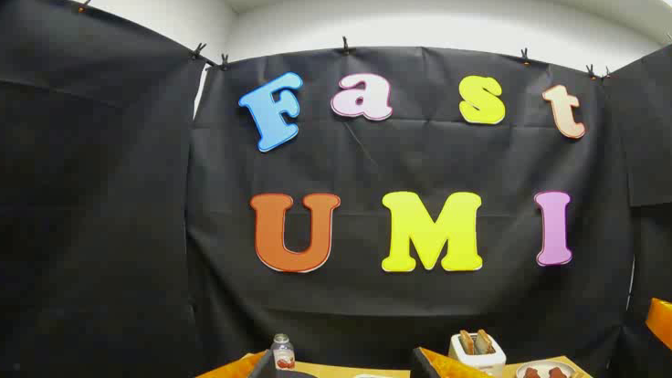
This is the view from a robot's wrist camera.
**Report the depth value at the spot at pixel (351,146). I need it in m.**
~1.006 m

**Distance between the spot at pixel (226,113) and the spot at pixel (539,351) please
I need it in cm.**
~156.1 cm

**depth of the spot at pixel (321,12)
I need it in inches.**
~51.8 in

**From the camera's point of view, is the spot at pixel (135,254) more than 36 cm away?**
Yes

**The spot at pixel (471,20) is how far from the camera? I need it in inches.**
~44.6 in

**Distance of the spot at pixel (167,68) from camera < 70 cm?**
No

